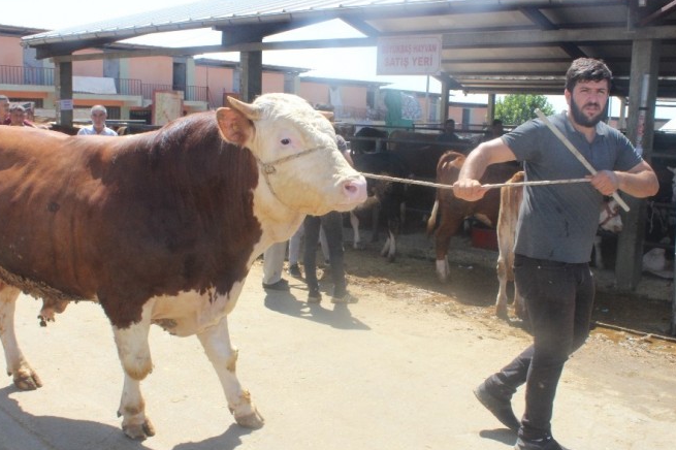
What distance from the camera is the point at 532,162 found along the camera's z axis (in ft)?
11.9

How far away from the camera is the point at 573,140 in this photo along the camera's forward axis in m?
3.53

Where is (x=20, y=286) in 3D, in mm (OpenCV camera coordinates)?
(-1786, 345, 4020)

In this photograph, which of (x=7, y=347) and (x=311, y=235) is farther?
(x=311, y=235)

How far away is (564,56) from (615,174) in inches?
363

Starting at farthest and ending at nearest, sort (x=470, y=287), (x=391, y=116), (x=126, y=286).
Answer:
1. (x=391, y=116)
2. (x=470, y=287)
3. (x=126, y=286)

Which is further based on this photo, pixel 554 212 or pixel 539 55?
pixel 539 55

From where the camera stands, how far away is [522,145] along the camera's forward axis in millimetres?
3557

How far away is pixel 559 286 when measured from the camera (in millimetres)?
3472

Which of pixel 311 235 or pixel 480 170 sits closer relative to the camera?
pixel 480 170

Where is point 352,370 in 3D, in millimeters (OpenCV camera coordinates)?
(101, 1012, 5002)

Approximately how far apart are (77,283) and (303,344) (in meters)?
2.28

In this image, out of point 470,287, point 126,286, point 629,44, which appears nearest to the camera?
point 126,286

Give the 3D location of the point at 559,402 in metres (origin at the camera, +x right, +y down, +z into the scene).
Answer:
(1.40, 1.12, 4.53)

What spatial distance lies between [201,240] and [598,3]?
534 cm

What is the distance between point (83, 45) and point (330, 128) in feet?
37.7

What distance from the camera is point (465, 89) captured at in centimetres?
1752

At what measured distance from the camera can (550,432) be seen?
3662mm

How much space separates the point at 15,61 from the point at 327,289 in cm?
3536

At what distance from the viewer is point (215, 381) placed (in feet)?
15.3

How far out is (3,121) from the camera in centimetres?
928

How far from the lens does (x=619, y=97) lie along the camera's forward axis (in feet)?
54.9

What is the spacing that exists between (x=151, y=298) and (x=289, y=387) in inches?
56.9
